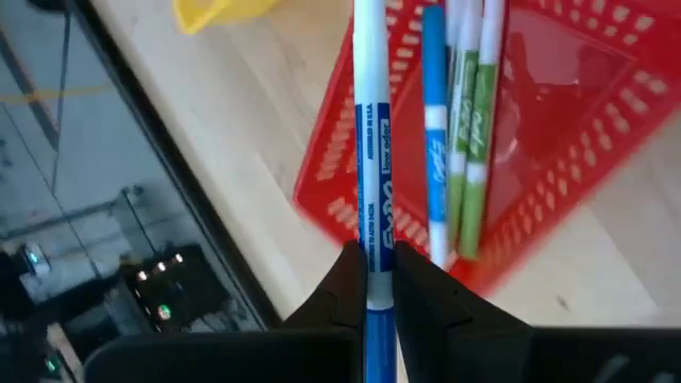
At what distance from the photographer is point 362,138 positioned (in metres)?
0.10

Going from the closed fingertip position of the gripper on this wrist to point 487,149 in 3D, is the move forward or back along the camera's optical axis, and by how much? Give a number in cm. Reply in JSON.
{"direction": "forward", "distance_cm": 7.1}

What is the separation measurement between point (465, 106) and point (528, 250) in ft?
0.25

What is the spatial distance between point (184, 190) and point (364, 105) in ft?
1.10

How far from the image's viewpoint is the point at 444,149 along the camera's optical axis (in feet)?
0.59

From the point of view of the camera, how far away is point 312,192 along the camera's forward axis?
0.703 ft

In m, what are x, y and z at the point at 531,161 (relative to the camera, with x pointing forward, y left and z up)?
(0.173, -0.095, 0.017)

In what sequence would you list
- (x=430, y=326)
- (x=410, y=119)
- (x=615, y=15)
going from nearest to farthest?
1. (x=430, y=326)
2. (x=615, y=15)
3. (x=410, y=119)

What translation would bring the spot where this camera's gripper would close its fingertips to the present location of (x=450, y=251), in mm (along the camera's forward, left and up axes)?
(86, -51, -13)

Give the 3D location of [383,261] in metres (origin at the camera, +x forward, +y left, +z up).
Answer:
(0.096, -0.011, -0.019)

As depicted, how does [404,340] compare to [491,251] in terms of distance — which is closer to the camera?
[404,340]

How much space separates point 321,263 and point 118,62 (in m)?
0.34

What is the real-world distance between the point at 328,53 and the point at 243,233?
21.4 cm

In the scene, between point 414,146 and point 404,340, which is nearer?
point 404,340

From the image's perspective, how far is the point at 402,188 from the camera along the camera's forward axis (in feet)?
0.74

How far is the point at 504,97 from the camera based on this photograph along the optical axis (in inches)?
6.83

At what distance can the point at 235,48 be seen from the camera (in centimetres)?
28.3

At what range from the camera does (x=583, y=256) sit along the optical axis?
177 millimetres

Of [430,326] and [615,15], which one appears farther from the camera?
[615,15]

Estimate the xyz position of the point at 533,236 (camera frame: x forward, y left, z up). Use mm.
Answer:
(157, -88, -19)

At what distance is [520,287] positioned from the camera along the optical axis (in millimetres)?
203

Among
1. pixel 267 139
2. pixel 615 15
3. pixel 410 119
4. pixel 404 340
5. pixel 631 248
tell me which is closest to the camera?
pixel 404 340

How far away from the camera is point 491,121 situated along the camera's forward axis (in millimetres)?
176

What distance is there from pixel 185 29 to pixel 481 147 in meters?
0.19

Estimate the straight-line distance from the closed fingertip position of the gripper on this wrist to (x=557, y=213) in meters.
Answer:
0.09

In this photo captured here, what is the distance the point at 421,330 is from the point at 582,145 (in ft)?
0.43

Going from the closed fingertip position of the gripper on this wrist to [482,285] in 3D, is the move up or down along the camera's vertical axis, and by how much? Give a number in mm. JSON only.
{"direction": "down", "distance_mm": 27}
